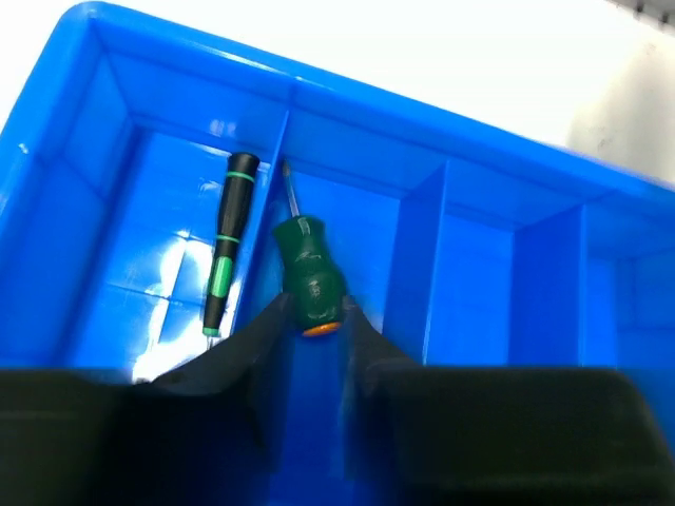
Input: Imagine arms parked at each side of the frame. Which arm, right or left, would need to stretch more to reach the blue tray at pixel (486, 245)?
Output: left
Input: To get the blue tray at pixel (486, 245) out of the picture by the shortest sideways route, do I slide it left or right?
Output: right
